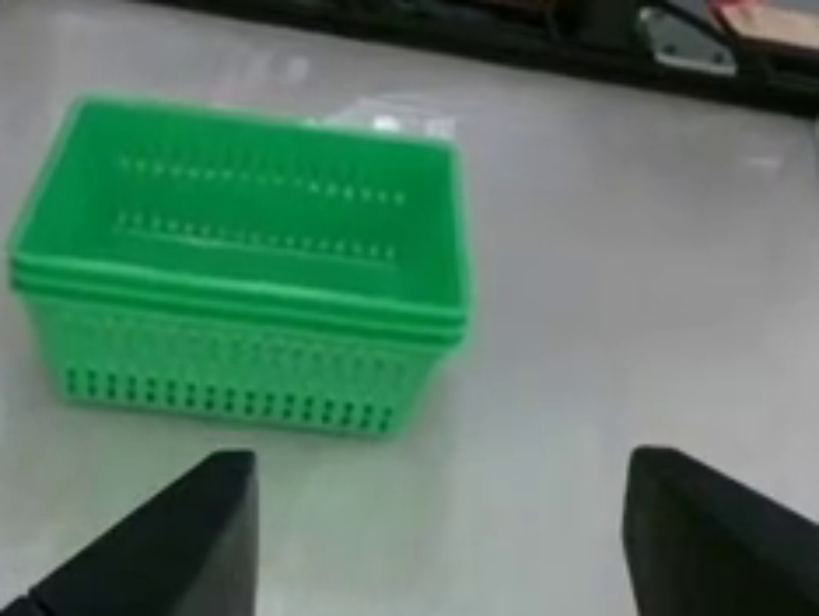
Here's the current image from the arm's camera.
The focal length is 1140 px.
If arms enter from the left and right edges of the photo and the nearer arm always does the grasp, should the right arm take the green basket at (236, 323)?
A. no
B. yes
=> A
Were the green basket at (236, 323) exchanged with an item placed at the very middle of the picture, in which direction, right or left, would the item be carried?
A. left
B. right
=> A
